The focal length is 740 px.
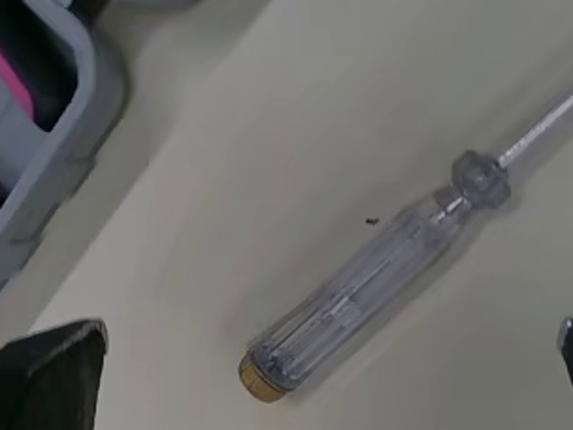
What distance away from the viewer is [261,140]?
16.7cm

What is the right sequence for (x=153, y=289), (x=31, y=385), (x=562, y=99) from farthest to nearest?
(x=153, y=289), (x=562, y=99), (x=31, y=385)

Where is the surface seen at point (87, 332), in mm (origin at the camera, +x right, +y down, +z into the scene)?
(-26, 15, 95)

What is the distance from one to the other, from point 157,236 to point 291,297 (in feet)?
0.115

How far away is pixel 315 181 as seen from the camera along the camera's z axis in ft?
0.539

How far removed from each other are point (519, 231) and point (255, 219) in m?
0.057

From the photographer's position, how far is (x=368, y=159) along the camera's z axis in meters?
0.161

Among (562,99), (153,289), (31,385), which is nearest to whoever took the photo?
(31,385)

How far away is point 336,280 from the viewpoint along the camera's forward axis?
0.536ft

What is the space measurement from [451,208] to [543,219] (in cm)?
1.8

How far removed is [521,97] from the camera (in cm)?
15.2

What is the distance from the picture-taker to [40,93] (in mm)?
164

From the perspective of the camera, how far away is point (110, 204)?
0.179m

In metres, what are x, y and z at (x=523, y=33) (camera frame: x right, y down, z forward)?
(0.047, -0.036, 0.151)

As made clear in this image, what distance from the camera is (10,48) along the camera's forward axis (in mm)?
166

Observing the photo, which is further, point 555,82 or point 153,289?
point 153,289

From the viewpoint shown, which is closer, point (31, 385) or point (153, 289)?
point (31, 385)

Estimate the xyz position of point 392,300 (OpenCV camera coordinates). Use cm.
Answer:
(2.3, 1.9, 16.0)

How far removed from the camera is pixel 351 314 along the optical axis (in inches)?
6.39

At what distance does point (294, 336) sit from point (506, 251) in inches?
1.93

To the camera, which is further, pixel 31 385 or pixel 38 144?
pixel 38 144

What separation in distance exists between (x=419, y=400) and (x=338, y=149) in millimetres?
57
